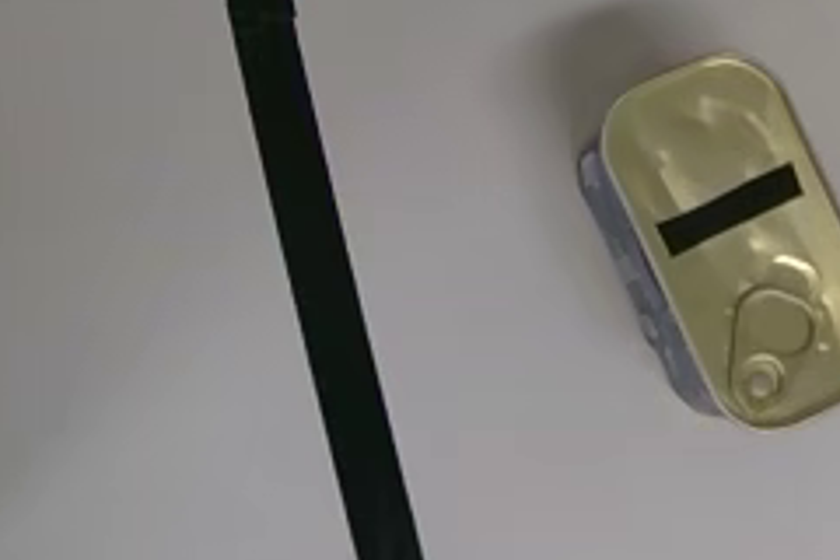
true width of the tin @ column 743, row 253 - 6.2 cm
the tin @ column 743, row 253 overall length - 10.0 cm
